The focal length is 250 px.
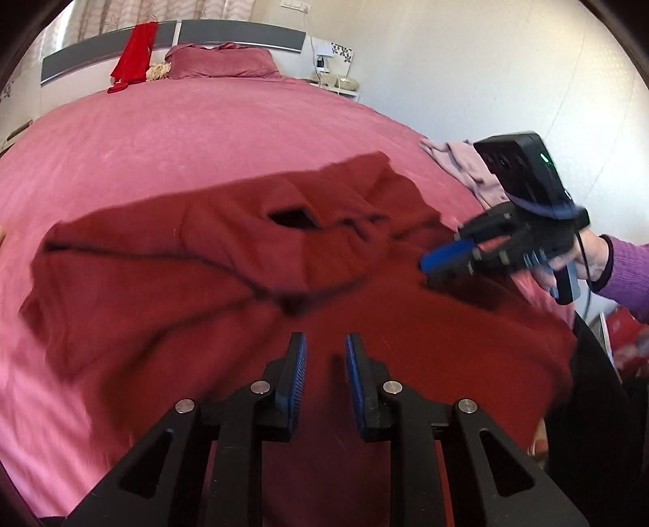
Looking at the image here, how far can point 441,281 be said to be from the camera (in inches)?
7.76

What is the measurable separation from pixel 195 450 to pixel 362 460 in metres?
0.089

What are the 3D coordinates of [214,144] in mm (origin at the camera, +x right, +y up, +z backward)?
(-183, 216, -346)

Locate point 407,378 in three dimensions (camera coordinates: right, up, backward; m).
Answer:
(0.053, -0.066, -0.143)

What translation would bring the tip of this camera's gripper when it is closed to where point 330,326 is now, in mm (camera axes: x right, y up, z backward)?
(4, 1, -30)

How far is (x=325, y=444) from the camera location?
0.107 meters

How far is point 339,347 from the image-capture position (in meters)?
0.150

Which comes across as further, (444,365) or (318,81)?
(318,81)

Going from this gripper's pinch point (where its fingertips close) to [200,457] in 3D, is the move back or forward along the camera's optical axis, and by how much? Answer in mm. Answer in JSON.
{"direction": "back", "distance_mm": 77}

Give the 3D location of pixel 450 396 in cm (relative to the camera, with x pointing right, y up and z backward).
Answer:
(8.2, -7.9, -13.3)

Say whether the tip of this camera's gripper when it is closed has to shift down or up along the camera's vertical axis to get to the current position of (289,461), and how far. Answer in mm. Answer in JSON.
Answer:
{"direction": "down", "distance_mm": 57}

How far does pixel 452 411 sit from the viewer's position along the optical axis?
67mm

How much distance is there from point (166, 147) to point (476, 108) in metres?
1.606

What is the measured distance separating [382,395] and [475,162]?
70.1cm

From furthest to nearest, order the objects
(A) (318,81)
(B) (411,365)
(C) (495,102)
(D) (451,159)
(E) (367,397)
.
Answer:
(A) (318,81), (C) (495,102), (D) (451,159), (B) (411,365), (E) (367,397)

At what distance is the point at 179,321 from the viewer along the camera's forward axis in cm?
13.5

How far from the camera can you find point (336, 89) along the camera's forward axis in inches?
60.09

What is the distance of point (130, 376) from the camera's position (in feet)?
0.337

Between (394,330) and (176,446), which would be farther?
(394,330)

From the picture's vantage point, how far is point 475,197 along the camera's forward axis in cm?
49.3

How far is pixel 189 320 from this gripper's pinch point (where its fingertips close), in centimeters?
8.5

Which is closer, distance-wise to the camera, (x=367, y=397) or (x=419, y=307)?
(x=367, y=397)

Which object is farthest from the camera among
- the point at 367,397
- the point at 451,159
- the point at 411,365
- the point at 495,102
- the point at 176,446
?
the point at 495,102

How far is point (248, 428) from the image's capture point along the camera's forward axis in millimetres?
59

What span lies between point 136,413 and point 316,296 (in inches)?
5.54

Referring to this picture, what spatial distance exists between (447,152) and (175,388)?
0.733 metres

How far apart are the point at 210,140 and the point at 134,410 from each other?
413 mm
